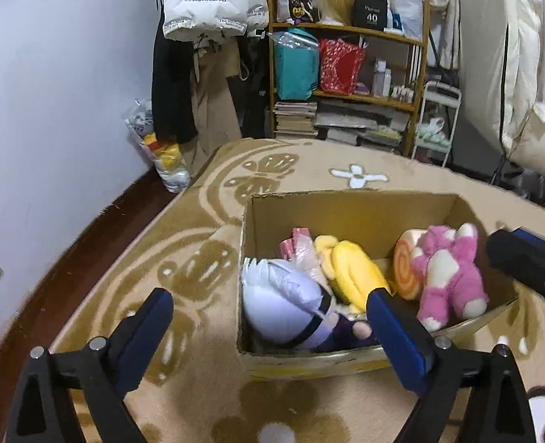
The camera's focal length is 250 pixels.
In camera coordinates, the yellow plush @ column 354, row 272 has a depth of 21.8 cm.
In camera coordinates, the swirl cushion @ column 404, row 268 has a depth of 24.4 cm.
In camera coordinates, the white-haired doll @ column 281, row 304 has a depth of 13.1 cm.
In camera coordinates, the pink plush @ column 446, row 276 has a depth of 16.8 cm.
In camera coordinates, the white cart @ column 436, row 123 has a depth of 92.8 cm.
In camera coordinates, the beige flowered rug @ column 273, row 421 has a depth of 16.9 cm.
